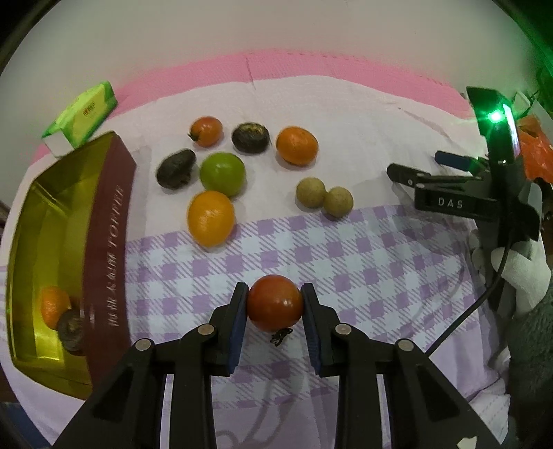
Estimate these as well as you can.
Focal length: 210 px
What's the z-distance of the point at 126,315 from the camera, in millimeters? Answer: 129 millimeters, roughly.
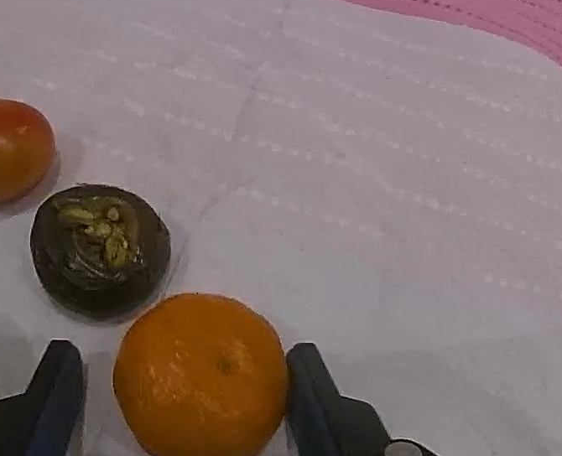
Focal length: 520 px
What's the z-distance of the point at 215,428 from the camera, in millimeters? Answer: 97 millimeters, roughly.
